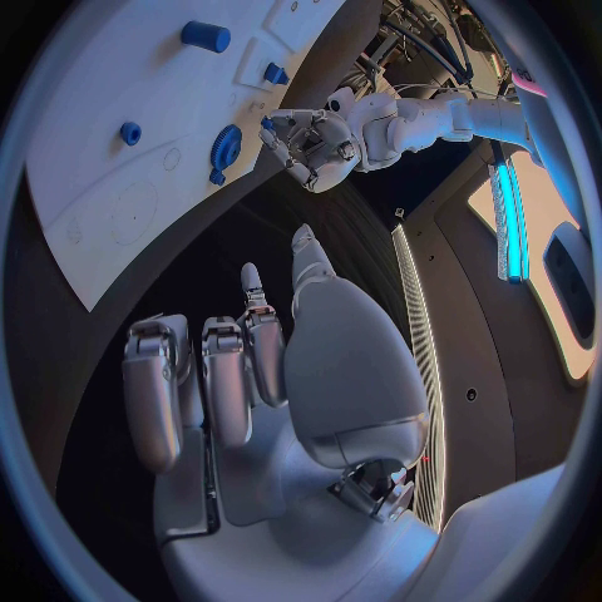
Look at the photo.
Q: Taking the point at (230, 148) as the closer one, how much farther is the point at (242, 154)? In mm, please. Tell me briefly.
A: Roughly 64 millimeters farther from the camera.
Q: Taking the point at (148, 227) as the closer one, how much farther is the point at (245, 123)? In mm, please. Tell me briefly.
A: Roughly 50 millimeters farther from the camera.
Q: Taking the point at (220, 144) as the closer one, how much farther is the point at (206, 178)? In mm, please. Tell me briefly.
A: Roughly 32 millimeters farther from the camera.
Q: depth from camera for the point at (196, 198)
In mm, please. Tell me briefly.
A: 221 millimeters, roughly.
